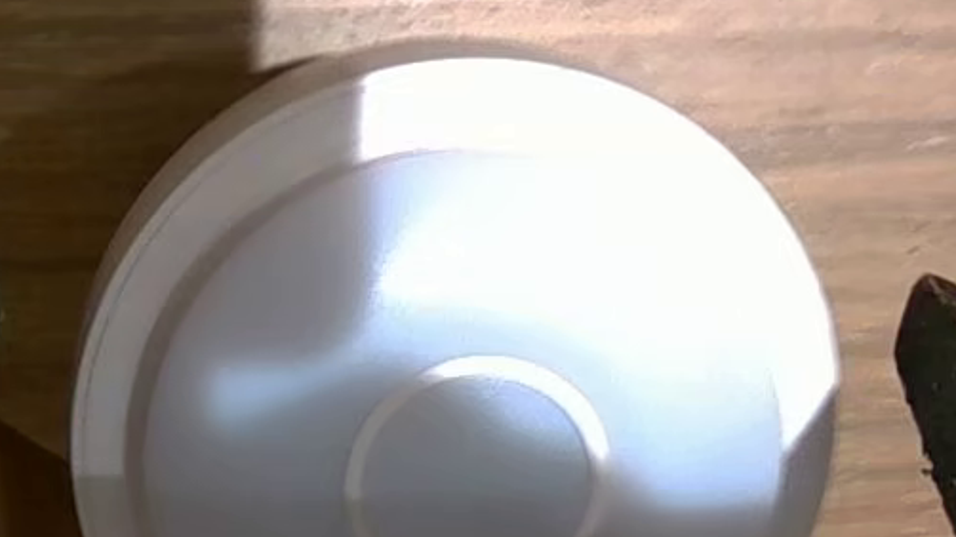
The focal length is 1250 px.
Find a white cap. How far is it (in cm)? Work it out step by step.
Position in the image: (458, 385)
Edges: (83, 360), (824, 474)
Span in pixels = sqrt((824 - 83)**2 + (474 - 360)**2) = 750 px
Actual span ~ 7.5 cm
Distance = focal length * actual span / span in pixels = 1250 * 7.5 / 750 = 12.5 cm
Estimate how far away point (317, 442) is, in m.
0.118
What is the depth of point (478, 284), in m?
0.115
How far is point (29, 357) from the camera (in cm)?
17.9
